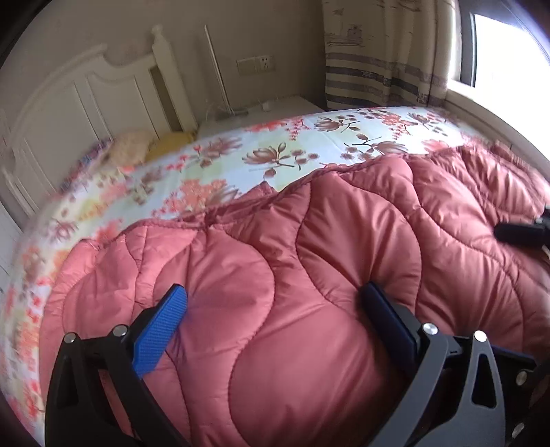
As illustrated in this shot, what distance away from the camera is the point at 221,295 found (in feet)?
0.336

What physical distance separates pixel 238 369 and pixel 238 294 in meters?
0.038

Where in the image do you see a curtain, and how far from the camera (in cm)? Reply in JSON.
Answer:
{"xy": [388, 62], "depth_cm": 43.4}

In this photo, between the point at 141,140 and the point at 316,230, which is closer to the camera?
the point at 316,230

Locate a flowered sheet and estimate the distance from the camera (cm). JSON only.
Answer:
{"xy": [303, 144], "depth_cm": 28.0}

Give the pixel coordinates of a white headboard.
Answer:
(69, 113)

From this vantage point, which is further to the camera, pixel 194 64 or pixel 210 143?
pixel 194 64

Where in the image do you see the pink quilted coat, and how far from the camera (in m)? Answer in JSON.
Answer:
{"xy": [275, 275], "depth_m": 0.110}

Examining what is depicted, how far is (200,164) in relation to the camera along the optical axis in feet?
0.957

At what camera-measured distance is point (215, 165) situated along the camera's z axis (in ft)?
0.924

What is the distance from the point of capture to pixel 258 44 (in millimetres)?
692

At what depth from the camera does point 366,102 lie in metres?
0.654

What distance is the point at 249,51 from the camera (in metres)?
0.711

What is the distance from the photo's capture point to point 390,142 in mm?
261

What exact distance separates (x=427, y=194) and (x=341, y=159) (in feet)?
0.465

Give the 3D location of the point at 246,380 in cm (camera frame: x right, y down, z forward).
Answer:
(-1.1, 6.1, 6.8)

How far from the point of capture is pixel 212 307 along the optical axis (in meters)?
0.098

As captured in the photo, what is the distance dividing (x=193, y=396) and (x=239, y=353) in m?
0.029

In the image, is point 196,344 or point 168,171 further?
point 168,171

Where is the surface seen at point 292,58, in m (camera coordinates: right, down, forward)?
(0.086, -0.795, 0.773)

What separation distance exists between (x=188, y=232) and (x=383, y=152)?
253mm
